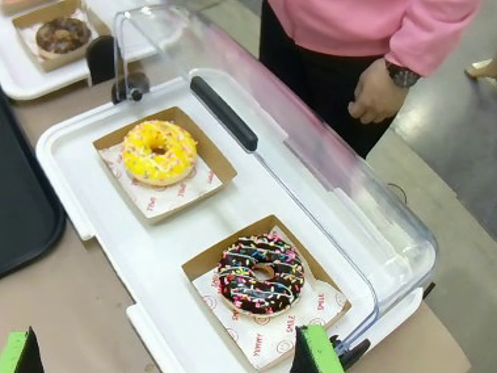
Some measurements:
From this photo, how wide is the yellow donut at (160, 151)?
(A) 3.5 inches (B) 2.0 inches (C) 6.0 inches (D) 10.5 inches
A
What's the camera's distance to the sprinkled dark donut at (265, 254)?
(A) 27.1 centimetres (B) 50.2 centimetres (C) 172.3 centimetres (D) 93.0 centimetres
B
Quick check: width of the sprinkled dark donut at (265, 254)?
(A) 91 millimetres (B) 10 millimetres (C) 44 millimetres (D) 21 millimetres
A
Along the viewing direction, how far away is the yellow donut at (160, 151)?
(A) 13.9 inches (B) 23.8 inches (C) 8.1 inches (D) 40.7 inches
B
